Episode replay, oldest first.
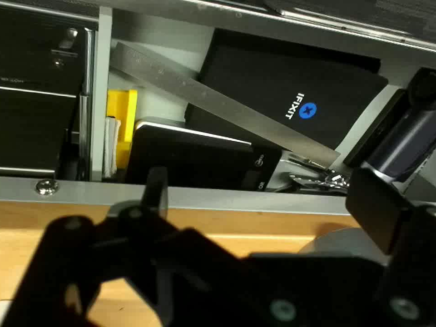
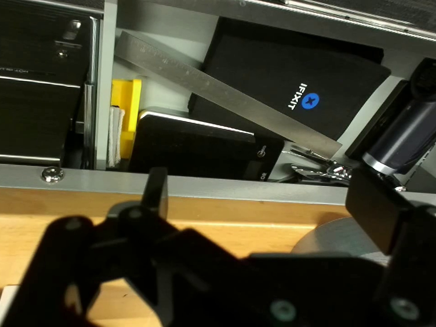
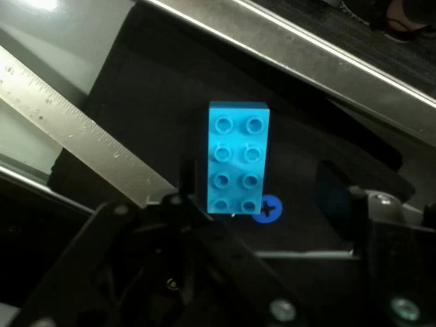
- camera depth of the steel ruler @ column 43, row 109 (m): 0.198
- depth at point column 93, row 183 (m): 0.218
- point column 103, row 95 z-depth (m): 0.207
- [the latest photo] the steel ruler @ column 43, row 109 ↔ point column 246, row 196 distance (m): 0.135
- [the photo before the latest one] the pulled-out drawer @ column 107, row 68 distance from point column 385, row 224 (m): 0.292
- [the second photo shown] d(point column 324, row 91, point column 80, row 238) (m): 0.357
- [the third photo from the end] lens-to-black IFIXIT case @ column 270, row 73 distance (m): 0.367
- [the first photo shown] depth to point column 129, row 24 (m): 0.339
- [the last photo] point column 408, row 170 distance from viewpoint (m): 0.259
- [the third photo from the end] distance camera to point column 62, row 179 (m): 0.372
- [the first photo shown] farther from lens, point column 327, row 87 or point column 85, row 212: point column 327, row 87
